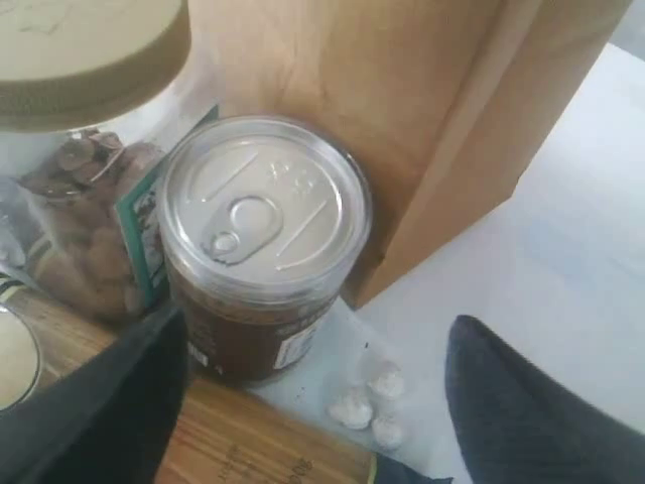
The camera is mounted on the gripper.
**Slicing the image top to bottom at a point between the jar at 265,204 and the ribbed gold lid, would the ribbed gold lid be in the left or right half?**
left

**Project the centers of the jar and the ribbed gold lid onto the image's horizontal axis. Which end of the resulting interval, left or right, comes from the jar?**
right

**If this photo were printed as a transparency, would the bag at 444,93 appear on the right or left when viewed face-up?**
right

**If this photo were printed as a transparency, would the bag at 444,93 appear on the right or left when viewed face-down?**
left

